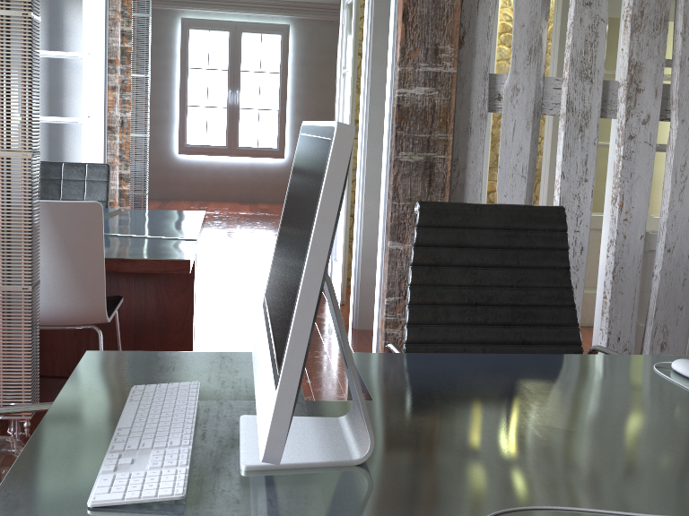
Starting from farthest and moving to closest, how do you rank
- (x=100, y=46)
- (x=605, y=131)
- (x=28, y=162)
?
(x=605, y=131) > (x=100, y=46) > (x=28, y=162)

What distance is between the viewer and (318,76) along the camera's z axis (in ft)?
39.0

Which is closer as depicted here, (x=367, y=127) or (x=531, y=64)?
(x=531, y=64)

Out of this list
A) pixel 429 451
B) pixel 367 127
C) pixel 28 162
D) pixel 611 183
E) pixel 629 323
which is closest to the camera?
pixel 429 451

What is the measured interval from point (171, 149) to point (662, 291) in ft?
32.8

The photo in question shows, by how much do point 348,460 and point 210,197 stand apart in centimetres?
1109

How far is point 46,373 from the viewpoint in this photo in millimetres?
3687

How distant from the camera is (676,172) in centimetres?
254

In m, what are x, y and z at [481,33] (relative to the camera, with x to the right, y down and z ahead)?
(0.41, -0.68, 2.38)

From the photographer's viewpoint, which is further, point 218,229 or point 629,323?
point 218,229

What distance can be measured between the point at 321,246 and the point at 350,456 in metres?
0.38

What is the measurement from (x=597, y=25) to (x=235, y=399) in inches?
67.5

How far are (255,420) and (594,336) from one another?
11.0 ft

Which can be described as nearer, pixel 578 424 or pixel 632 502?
pixel 632 502

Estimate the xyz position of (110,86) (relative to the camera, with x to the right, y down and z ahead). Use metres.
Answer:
(-1.56, -1.15, 5.27)

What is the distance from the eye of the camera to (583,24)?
7.93ft

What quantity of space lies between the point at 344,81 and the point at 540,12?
129 inches

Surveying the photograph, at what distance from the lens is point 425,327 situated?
6.84 ft

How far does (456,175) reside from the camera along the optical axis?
8.00 ft

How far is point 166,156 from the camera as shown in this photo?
11789mm

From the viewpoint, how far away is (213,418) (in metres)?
1.29

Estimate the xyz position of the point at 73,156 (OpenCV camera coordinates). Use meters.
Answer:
(-1.95, -0.73, 5.67)

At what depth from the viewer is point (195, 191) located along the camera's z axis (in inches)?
470
